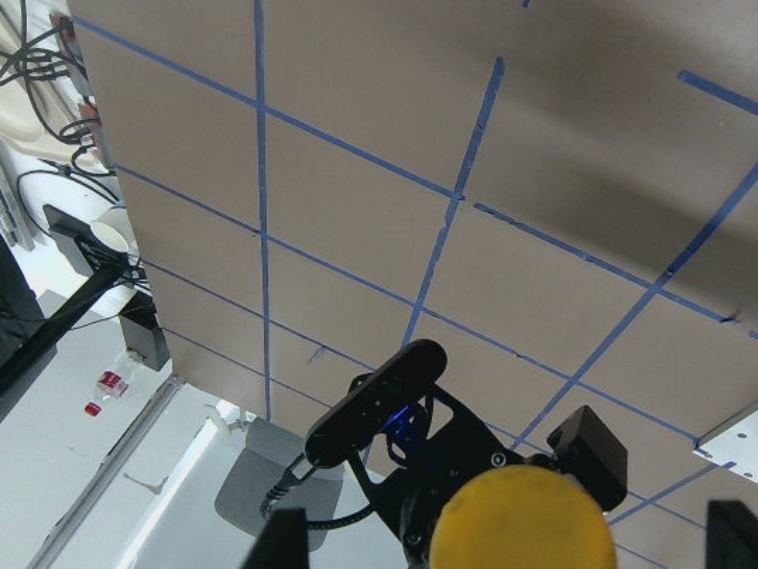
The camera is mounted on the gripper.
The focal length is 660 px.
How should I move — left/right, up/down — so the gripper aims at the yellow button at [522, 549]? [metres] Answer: 0.010 m right, 0.033 m down
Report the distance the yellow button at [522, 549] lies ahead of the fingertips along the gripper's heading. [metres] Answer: about 0.047 m
